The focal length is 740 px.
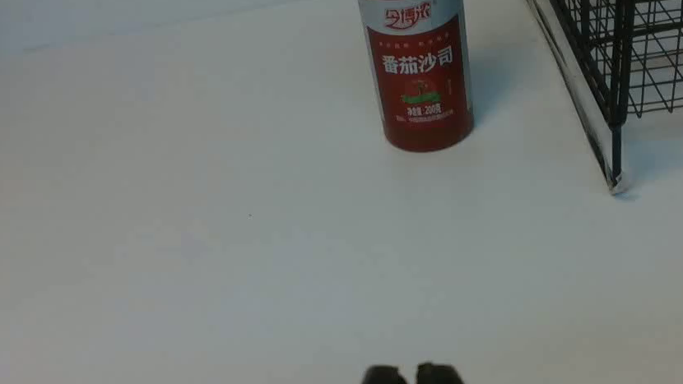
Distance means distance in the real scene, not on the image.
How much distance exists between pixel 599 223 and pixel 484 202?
0.056 m

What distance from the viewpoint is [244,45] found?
1.749 feet

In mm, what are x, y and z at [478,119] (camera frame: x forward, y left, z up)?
(414, -77, 41)

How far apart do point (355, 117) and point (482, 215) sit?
4.64 inches

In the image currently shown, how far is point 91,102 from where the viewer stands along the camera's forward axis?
512 mm

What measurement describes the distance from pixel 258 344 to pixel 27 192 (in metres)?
0.200

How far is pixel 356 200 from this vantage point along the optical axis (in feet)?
1.248

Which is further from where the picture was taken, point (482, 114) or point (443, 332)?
point (482, 114)

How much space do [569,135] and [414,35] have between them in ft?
0.332

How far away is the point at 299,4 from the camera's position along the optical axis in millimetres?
567

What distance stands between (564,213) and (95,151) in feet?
0.926

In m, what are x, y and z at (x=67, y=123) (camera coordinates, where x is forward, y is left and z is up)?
(0.497, 0.175, 0.043)

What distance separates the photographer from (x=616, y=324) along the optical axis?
0.287 meters

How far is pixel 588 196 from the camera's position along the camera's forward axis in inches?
13.69

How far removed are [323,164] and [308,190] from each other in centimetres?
2.2

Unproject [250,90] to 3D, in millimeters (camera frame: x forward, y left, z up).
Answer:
(484, 58, 64)

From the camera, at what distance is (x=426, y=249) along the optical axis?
1.124 feet

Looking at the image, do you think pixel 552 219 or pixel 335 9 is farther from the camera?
pixel 335 9

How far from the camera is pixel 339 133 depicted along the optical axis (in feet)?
1.410

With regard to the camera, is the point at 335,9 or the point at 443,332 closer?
the point at 443,332

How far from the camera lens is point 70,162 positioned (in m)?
0.459
